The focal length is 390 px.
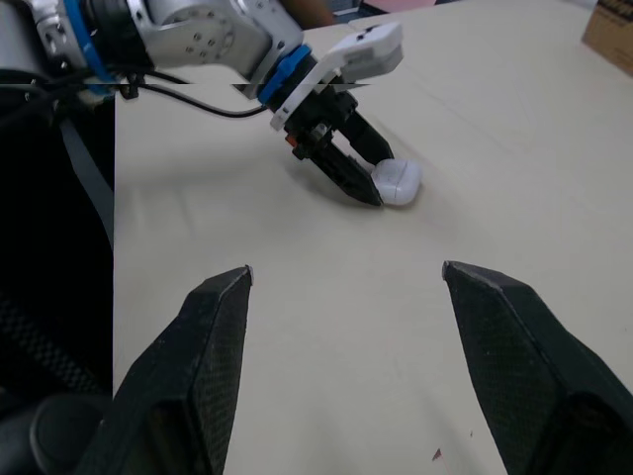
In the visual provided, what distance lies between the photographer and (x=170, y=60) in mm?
287

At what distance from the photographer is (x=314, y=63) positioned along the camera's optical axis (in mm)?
301

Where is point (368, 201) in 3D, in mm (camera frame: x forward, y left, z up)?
(335, -42, 34)

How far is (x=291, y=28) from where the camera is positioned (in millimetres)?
301

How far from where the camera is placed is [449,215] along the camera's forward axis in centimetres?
31.8

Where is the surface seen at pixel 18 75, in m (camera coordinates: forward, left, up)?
(0.250, 0.198, 0.108)

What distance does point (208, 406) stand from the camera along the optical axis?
65mm

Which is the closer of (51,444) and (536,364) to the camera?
(536,364)

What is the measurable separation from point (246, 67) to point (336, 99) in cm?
7.7

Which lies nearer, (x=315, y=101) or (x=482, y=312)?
(x=482, y=312)

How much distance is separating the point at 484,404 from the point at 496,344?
0.02 meters

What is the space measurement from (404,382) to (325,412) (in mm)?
48

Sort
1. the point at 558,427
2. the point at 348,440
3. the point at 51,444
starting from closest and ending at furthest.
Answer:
the point at 558,427 → the point at 348,440 → the point at 51,444

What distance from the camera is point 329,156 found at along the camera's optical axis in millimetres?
322

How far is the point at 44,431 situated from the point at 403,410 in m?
0.28

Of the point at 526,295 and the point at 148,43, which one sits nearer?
the point at 526,295

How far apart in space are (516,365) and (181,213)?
0.33m

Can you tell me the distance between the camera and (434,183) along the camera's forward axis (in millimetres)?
347

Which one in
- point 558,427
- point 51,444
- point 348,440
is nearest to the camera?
point 558,427

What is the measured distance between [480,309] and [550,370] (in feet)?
0.08

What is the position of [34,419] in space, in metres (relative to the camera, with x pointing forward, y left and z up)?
(0.305, 0.228, -0.142)

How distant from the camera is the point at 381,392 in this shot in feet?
0.72

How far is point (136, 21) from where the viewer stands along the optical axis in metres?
0.26
